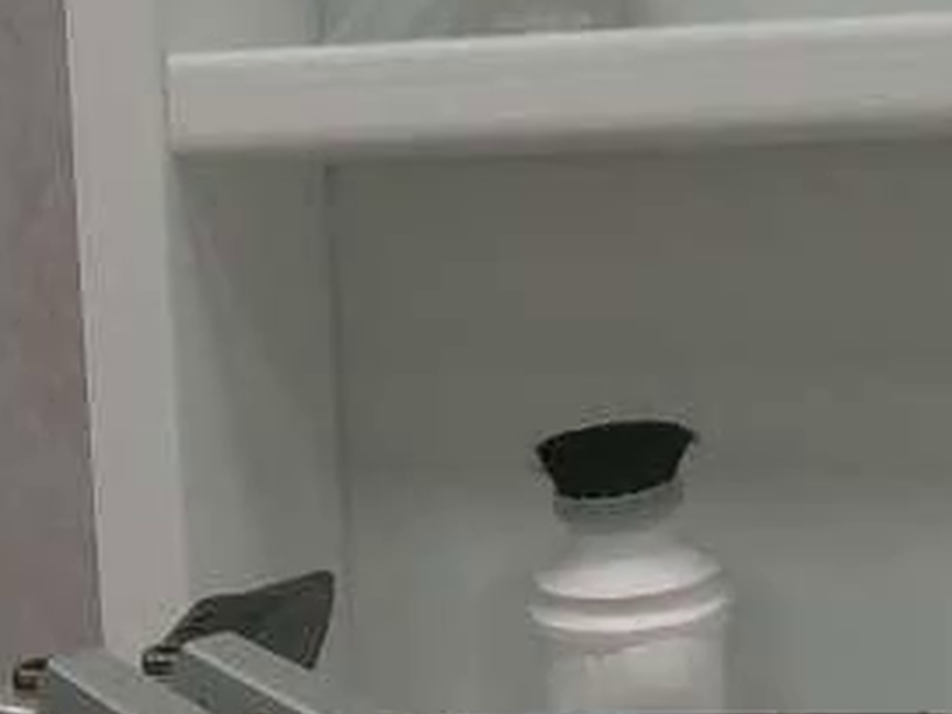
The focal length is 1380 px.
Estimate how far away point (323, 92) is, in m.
0.239
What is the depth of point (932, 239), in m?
0.319
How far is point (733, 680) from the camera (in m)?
0.331
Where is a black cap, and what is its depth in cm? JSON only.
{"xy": [624, 456], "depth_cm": 26.6}
